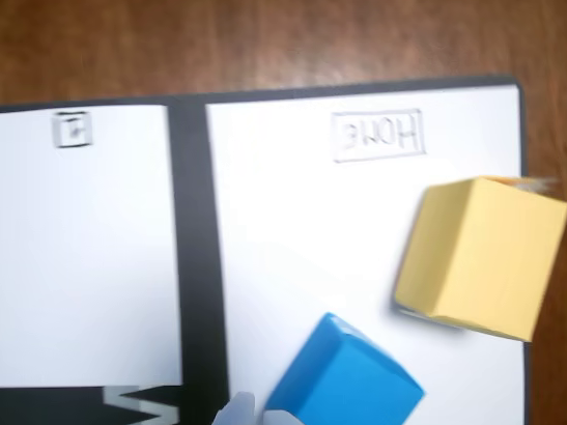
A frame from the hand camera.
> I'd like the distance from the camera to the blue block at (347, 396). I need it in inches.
Approx. 5.5 in
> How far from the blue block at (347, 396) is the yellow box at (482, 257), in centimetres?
Approx. 7.4 cm
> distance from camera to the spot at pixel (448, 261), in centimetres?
Approx. 14.2 cm
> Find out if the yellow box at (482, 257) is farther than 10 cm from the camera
Yes
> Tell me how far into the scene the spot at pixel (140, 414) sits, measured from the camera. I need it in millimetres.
Approx. 164 mm
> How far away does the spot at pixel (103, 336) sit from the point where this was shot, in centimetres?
Approx. 16.4 cm
